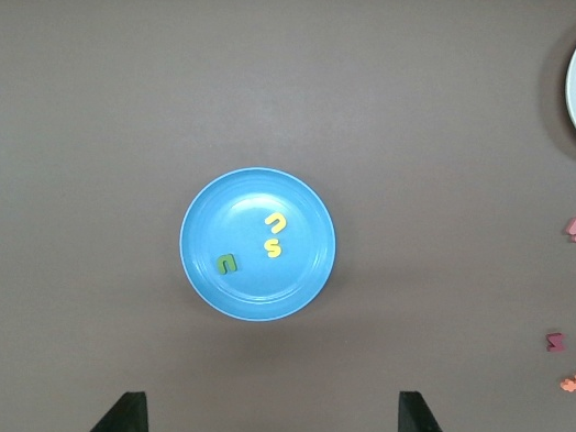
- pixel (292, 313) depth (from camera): 22.6 inches
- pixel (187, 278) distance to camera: 22.5 inches
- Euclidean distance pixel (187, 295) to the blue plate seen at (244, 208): 5.5 inches
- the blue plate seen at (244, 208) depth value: 22.0 inches
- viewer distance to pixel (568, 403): 22.9 inches
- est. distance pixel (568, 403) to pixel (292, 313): 16.5 inches
